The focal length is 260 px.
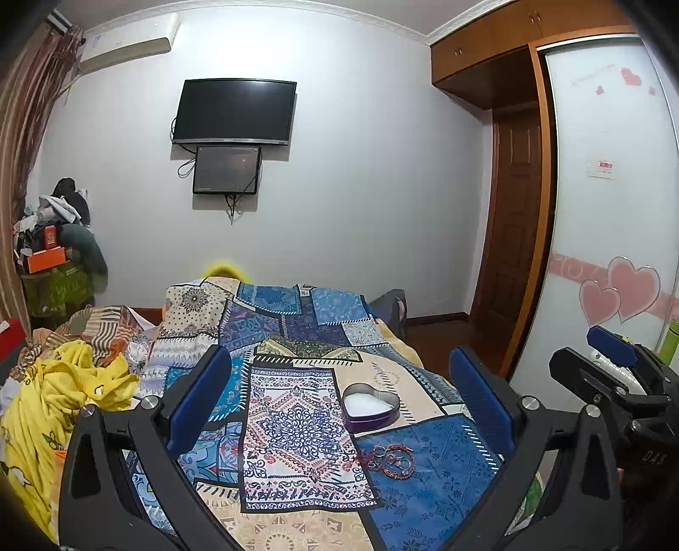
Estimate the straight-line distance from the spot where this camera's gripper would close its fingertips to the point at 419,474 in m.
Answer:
0.302

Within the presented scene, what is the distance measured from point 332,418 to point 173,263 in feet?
4.938

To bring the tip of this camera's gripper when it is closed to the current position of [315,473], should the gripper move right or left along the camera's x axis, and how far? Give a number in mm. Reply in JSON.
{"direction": "left", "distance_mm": 31}

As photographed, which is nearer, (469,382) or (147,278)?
(469,382)

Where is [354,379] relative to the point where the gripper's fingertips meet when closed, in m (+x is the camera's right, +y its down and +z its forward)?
(0.030, 0.185, 0.381)

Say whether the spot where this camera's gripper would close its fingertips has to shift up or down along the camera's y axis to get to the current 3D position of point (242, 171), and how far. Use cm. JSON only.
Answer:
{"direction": "up", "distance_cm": 62.5}

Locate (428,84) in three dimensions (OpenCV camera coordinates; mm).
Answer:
(712, -1527, 1606)

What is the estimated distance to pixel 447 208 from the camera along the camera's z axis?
1.945 meters

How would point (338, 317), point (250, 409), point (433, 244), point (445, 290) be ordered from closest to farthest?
point (250, 409) < point (338, 317) < point (433, 244) < point (445, 290)

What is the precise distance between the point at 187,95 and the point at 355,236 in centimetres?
147.9

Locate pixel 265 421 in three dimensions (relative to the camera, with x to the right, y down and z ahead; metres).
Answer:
(-0.115, 0.230, 0.348)

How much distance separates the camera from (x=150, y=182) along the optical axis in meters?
1.241

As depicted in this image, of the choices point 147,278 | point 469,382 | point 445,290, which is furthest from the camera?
point 445,290

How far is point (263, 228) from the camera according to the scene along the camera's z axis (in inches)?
61.52

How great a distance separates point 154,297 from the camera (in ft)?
4.678

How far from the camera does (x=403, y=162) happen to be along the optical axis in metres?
1.726

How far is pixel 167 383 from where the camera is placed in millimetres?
487

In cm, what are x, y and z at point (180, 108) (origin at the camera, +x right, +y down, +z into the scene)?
(-96.0, -99.4, 111.2)

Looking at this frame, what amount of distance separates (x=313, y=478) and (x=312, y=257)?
1515 mm

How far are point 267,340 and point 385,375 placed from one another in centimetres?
28.0

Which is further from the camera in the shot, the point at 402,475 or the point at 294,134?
the point at 294,134

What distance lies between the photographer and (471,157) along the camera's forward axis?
6.239 feet

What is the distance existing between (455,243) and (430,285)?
41.8 centimetres

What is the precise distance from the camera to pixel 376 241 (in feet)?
5.982

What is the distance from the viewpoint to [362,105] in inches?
59.90

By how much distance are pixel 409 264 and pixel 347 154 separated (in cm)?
94.2

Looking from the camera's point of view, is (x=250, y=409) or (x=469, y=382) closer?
(x=469, y=382)
